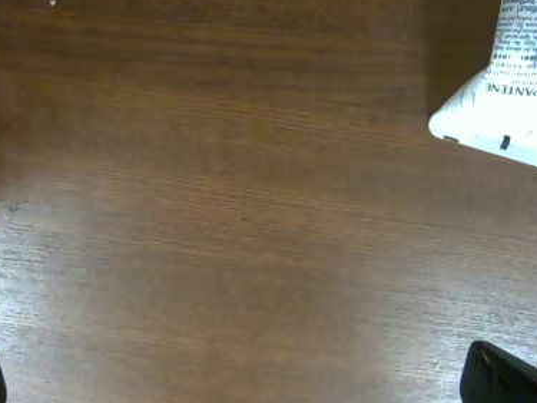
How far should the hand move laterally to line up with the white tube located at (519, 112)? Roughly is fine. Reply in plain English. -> Roughly 126mm right for the white tube located at (519, 112).
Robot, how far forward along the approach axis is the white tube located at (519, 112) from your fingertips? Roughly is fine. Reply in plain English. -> 131mm from the fingertips.
